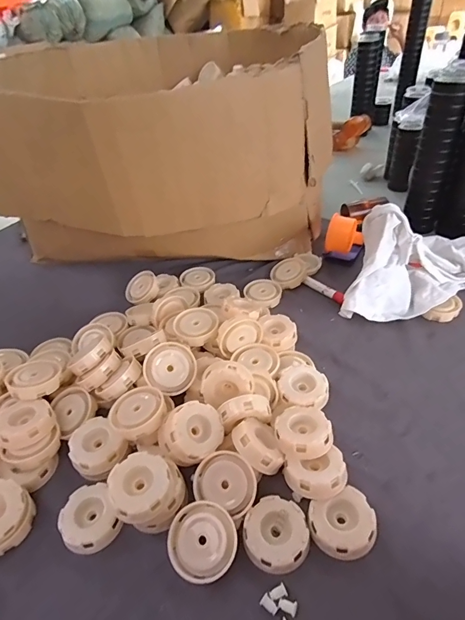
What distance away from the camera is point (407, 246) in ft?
1.91

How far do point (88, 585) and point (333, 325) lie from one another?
46.4cm

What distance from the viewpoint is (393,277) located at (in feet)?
1.99

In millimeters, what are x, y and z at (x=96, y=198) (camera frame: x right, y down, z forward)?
(-222, -182, 616)

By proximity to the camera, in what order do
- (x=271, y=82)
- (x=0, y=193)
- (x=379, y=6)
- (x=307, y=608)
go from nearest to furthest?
(x=307, y=608) → (x=271, y=82) → (x=0, y=193) → (x=379, y=6)

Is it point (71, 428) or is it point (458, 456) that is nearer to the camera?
point (458, 456)

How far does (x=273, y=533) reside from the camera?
38.8cm

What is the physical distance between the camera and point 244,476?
1.340ft

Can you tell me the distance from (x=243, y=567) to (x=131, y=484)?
5.44 inches

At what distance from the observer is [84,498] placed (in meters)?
0.42

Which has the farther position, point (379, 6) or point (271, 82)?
point (379, 6)

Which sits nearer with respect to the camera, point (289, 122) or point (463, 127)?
point (289, 122)

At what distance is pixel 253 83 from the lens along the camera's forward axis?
1.791 feet

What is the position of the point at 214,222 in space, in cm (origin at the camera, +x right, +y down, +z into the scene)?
(-3.1, -15.2, 65.6)

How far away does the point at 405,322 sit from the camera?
2.001 ft

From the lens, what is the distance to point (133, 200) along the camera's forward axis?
0.61 m

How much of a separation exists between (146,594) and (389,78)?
2.27 metres

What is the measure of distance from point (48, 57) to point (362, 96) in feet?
3.14

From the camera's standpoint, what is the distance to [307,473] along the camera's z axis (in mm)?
406

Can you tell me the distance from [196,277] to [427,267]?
1.338 feet

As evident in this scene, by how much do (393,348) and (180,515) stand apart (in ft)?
1.25

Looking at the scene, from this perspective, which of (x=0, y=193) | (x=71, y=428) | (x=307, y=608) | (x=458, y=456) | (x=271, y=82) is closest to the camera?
(x=307, y=608)

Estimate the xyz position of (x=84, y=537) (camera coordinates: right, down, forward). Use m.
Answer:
(-0.154, 0.237, 0.394)
